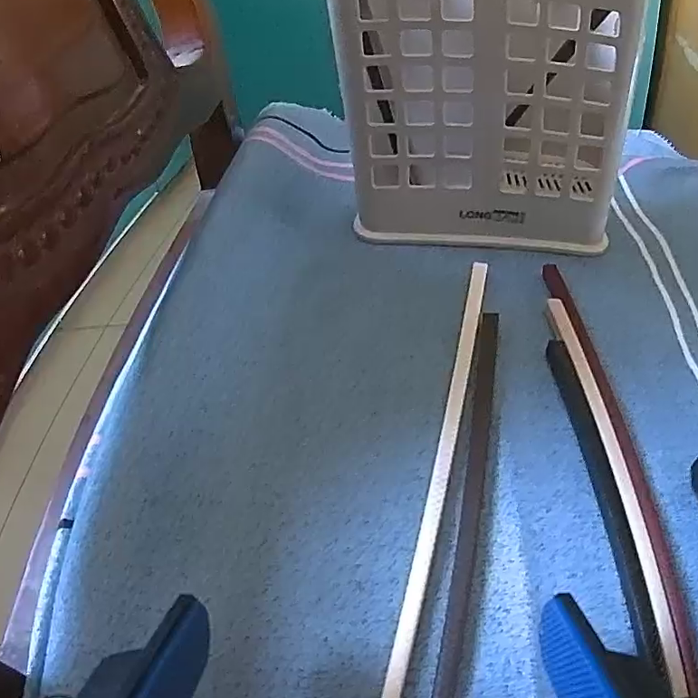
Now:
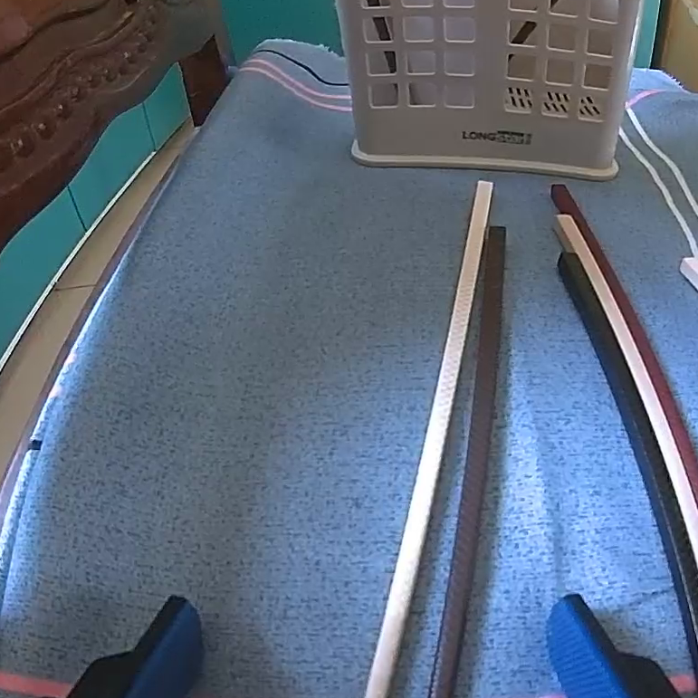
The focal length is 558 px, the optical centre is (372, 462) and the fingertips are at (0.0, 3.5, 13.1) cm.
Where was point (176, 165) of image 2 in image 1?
[186, 242]
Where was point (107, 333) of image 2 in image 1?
[130, 422]
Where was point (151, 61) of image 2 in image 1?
[163, 138]
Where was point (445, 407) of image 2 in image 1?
[439, 495]
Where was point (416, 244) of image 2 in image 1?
[412, 332]
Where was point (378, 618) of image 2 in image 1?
[378, 688]
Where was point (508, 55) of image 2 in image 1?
[504, 138]
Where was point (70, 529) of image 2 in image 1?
[104, 607]
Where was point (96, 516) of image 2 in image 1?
[127, 596]
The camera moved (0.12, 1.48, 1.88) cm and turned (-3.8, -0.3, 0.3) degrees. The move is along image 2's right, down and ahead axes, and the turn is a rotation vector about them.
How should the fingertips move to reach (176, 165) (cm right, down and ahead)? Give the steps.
Match in image 1: (186, 242)
Lens distortion: too large to triangulate
Estimated depth ≈ 21.1 cm
Right of the camera ≈ -8.7 cm
Down from the camera ≈ -13.2 cm
From the fingertips = (right, down, depth) - fingertips = (-8.7, -13.2, 21.1) - (0.0, 3.5, 13.1) = (-8.7, -16.7, 8.0) cm
Is that point where the fingertips would close? no
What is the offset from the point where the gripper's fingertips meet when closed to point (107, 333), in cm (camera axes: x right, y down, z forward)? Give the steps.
Match in image 1: (130, 422)
Lens distortion: too large to triangulate
Estimated depth ≈ 15.8 cm
Right of the camera ≈ -8.4 cm
Down from the camera ≈ -4.0 cm
From the fingertips = (right, down, depth) - fingertips = (-8.4, -4.0, 15.8) - (0.0, 3.5, 13.1) = (-8.4, -7.5, 2.7) cm
Is that point where the fingertips would close? no
